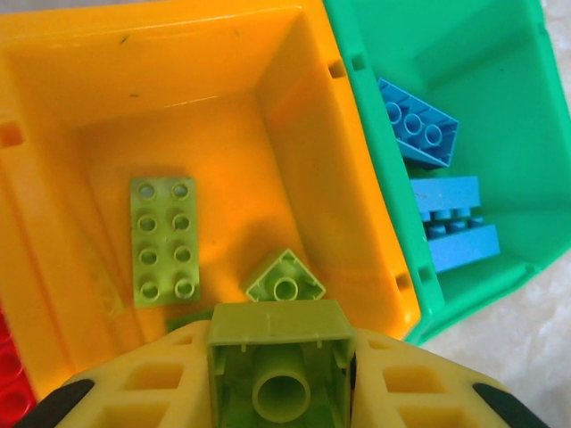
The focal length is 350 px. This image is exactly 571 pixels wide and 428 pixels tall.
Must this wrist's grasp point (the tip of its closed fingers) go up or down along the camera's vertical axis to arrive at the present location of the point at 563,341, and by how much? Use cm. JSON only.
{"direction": "down", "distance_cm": 6.7}

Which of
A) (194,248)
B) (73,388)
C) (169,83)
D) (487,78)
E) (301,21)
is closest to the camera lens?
(73,388)

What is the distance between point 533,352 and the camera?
271 mm

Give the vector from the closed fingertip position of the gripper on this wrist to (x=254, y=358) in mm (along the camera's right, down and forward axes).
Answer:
(-6, -3, -17)

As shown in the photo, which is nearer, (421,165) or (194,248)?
(194,248)

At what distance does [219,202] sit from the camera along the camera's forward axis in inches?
7.64

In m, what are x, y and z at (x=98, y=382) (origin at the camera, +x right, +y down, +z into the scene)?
(-0.033, 0.030, 0.063)

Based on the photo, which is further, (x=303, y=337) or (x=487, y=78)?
(x=487, y=78)

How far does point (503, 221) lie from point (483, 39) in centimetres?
10.8

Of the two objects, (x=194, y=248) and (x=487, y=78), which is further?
(x=487, y=78)

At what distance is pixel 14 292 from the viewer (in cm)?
9.8

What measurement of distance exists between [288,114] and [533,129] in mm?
132

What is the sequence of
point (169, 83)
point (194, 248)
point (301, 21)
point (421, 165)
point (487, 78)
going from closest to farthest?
point (301, 21) < point (169, 83) < point (194, 248) < point (487, 78) < point (421, 165)

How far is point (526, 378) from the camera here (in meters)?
0.267

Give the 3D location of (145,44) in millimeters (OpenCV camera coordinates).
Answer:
(-47, -60, 121)

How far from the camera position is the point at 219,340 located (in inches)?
2.83

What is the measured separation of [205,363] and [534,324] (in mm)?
300

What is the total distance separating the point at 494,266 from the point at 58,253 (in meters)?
0.225

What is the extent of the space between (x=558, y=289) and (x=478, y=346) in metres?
0.095

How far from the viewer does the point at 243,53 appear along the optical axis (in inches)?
5.95

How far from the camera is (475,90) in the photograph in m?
0.208

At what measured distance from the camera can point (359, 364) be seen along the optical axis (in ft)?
0.230

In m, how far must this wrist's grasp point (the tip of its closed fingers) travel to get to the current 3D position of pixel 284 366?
0.022

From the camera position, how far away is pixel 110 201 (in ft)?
0.575

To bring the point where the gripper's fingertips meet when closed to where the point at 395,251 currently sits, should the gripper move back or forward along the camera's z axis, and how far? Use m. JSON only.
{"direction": "forward", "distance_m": 0.046}

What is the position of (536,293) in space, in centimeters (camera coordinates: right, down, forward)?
(20.4, 6.1, 27.5)

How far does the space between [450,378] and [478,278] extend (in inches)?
6.42
